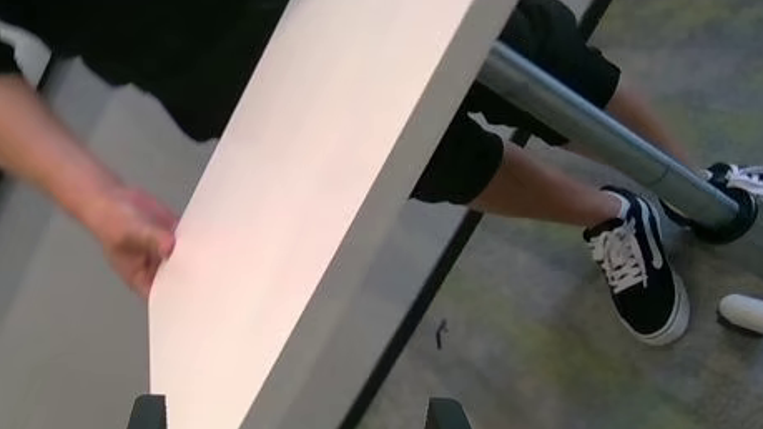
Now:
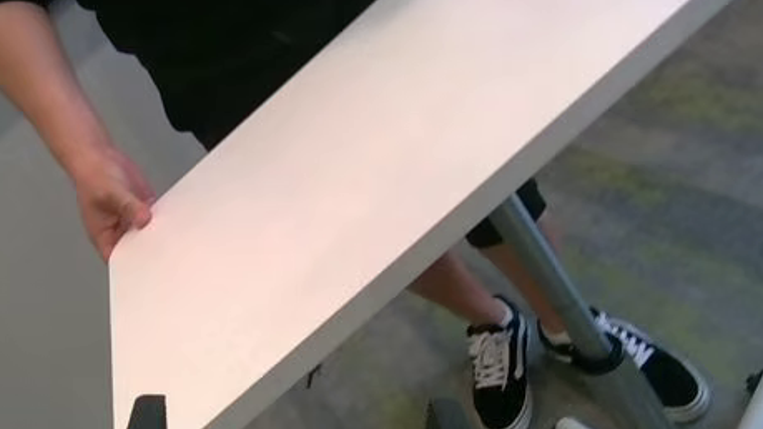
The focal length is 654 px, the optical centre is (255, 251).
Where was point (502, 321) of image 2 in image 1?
[620, 213]
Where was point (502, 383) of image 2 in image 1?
[642, 279]
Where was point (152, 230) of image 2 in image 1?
[176, 256]
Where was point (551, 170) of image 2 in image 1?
[620, 32]
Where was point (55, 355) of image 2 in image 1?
hidden
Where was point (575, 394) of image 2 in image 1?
[731, 266]
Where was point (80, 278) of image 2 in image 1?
hidden
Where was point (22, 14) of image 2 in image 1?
out of view
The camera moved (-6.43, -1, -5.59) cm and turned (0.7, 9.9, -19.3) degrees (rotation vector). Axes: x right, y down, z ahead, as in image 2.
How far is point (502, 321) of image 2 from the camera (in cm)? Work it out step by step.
Match in image 1: (620, 213)
Lens distortion: small
Corrected for the turn = (620, 213) rotated by (-0.7, -9.9, 19.3) degrees = (477, 319)
Shift in x = 477 − 502 = -25 px
Pixels from centre = 477 − 255 = 222 px
Depth = (focal length × move right − pixels from centre × move ahead) / shift = (654 × (-6.43) − 222 × (-5.59)) / (-25) = (-4205.22 − (-1240.98)) / (-25) = -2964.24 / (-25) = 118.6 cm
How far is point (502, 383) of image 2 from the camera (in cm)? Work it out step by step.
Match in image 1: (642, 279)
Lens distortion: small
Corrected for the turn = (642, 279) rotated by (-0.7, -9.9, 19.3) degrees = (476, 383)
Shift in x = 476 − 502 = -26 px
Pixels from centre = 476 − 255 = 221 px
Depth = (focal length × move right − pixels from centre × move ahead) / shift = (654 × (-6.43) − 221 × (-5.59)) / (-26) = (-4205.22 − (-1235.39)) / (-26) = -2969.83 / (-26) = 114.2 cm
